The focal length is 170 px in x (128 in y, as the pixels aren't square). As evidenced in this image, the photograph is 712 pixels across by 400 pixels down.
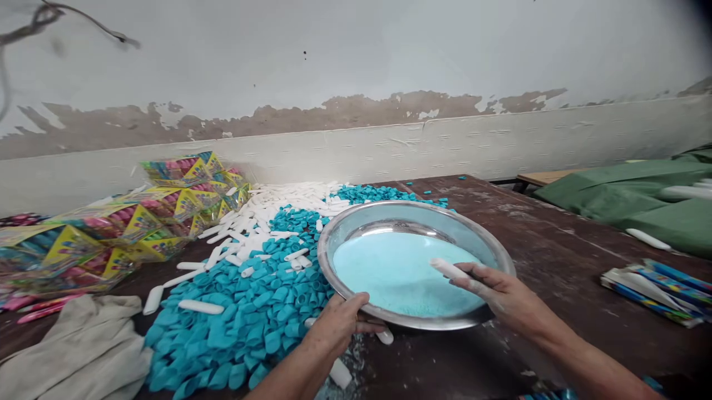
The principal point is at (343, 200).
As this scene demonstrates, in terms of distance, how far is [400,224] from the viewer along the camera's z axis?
0.449m

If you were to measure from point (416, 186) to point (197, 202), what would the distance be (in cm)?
96.6

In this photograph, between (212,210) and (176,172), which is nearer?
(176,172)

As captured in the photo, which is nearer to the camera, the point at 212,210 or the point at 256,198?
the point at 212,210

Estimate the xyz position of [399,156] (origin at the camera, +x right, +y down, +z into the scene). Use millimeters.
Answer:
(298, -314, 936)

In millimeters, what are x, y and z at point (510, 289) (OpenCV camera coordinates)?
(204, 144, 213)

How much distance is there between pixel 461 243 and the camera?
1.388ft

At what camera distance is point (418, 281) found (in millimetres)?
363

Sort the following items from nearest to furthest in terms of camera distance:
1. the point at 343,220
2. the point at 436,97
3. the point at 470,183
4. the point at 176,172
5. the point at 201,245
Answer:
the point at 343,220 → the point at 176,172 → the point at 201,245 → the point at 436,97 → the point at 470,183

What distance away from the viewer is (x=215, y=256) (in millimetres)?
519

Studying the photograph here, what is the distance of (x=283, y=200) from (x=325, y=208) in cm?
21.6

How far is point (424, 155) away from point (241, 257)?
1003 millimetres

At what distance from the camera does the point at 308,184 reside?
0.941 meters

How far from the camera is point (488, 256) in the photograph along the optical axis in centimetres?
35.5

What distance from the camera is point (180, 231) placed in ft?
1.943

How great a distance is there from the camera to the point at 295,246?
49.5 cm

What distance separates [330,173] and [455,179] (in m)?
0.708

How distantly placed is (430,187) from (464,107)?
503mm

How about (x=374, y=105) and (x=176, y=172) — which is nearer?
(x=176, y=172)

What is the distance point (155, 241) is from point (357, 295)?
25.41 inches

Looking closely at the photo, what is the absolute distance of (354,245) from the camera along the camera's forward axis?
44.5 centimetres

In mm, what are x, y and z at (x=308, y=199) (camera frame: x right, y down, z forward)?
(-160, -7, 786)

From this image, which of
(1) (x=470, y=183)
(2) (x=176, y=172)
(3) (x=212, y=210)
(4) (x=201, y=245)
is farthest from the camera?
(1) (x=470, y=183)
